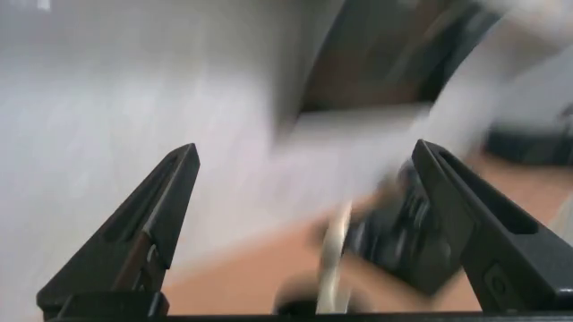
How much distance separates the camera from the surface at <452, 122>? 162.1 centimeters.
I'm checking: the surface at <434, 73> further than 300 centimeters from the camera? No.
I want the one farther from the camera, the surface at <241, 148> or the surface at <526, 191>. The surface at <526, 191>.
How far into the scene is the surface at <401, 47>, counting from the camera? 91.0 centimeters.
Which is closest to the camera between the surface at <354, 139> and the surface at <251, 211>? The surface at <251, 211>.
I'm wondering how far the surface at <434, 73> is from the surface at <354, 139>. 38.8 centimeters.
